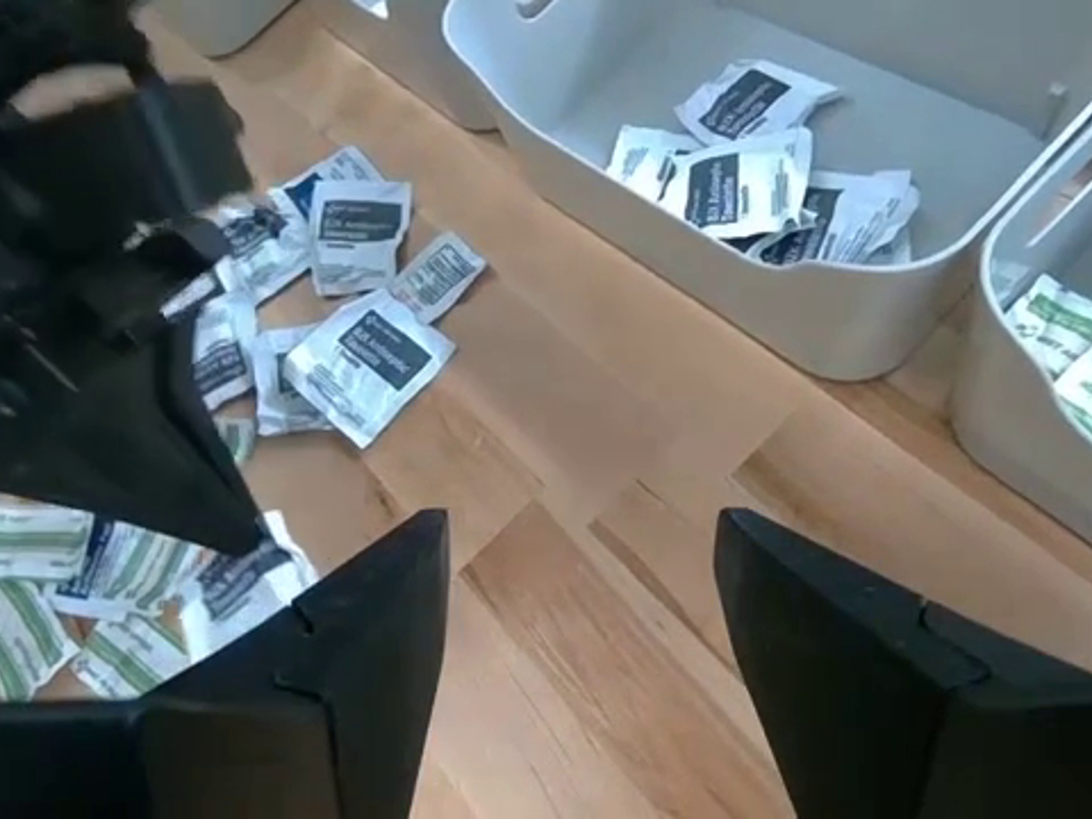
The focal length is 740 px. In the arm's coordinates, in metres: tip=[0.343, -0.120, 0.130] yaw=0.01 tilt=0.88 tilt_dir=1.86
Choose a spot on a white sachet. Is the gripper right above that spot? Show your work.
White sachet: at (760, 101)
Spot straight below the gripper: (703, 665)
Error right in the image ≈ 0.049 m
Error up in the image ≈ 0.216 m
Image right, in the arm's axes = (cos(yaw), sin(yaw)) = (cos(0.01), sin(0.01)) = (1.000, 0.010)
Image up, in the arm's axes = (-sin(yaw), cos(yaw)) = (-0.010, 1.000)
Move = error right · image right + error up · image up = 0.049 · (1.000, 0.010) + 0.216 · (-0.010, 1.000) = (0.047, 0.216) m
Target = tip + move = (0.343, -0.120) + (0.047, 0.216) = (0.390, 0.096) m
Length of the move = √(0.047² + 0.216²) = 0.221 m
Lined up (within 0.02 m)? 0.221 ≥ 0.02, so no
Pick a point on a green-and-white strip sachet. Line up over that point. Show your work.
Green-and-white strip sachet: at (1, 613)
Spot straight below the gripper: (703, 665)
Error right in the image ≈ -0.285 m
Error up in the image ≈ 0.031 m
Image right, in the arm's axes = (cos(yaw), sin(yaw)) = (cos(0.01), sin(0.01)) = (1.000, 0.010)
Image up, in the arm's axes = (-sin(yaw), cos(yaw)) = (-0.010, 1.000)
Move = error right · image right + error up · image up = -0.285 · (1.000, 0.010) + 0.031 · (-0.010, 1.000) = (-0.285, 0.028) m
Target = tip + move = (0.343, -0.120) + (-0.285, 0.028) = (0.058, -0.092) m
Length of the move = √((-0.285)² + 0.028²) = 0.286 m
Already lined up (within 0.02 m)? 0.286 ≥ 0.02, so no
